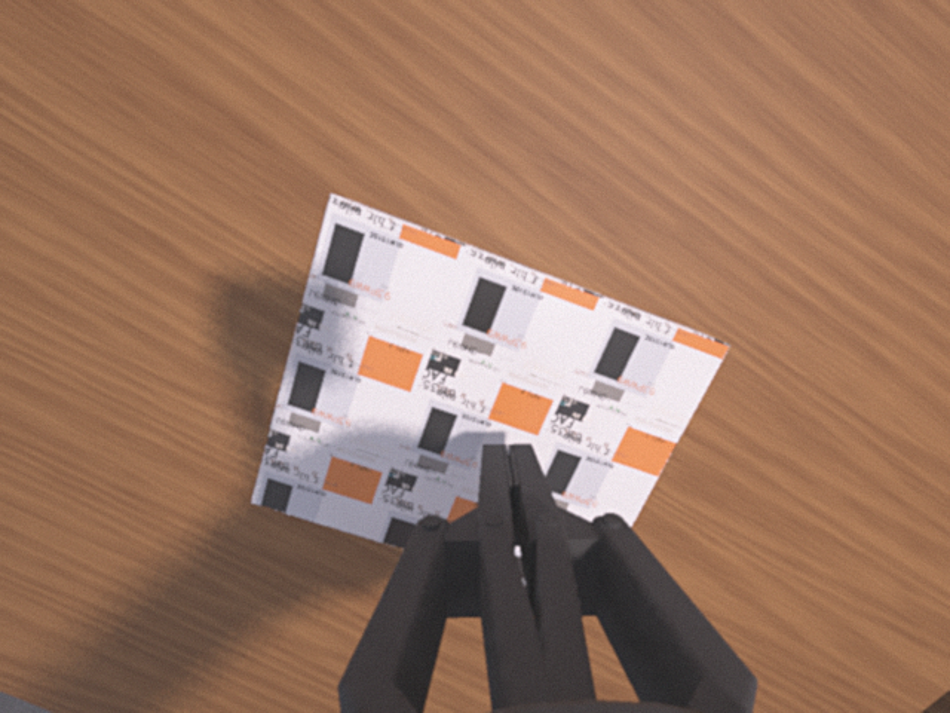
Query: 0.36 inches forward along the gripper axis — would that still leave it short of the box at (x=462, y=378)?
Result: Yes.
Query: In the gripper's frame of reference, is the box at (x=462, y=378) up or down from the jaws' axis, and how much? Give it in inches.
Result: Jog 1.1 inches up.
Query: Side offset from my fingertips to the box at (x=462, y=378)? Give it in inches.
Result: 0.7 inches left, approximately.
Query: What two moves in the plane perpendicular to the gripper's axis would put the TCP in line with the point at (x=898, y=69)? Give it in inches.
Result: 5.8 inches right and 5.7 inches up should do it.
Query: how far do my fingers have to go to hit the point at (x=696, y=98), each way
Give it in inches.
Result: It needs 2.9 inches right, 5.3 inches up and 1.7 inches forward.
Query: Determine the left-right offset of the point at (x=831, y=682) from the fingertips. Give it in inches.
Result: Around 7.6 inches right.
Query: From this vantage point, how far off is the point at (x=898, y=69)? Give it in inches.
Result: Roughly 6.3 inches.
